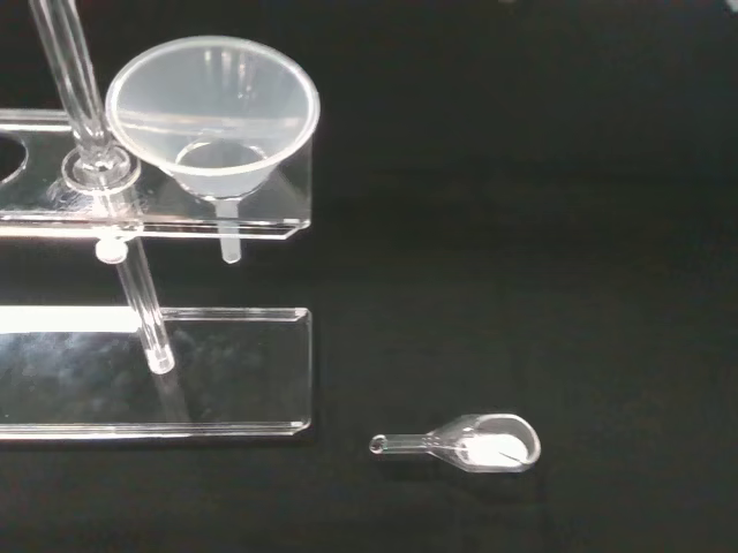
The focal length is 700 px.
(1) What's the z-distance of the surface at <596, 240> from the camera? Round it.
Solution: 59 cm
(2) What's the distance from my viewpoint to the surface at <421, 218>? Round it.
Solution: 59 cm
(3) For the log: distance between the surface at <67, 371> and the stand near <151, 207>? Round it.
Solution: 20 cm
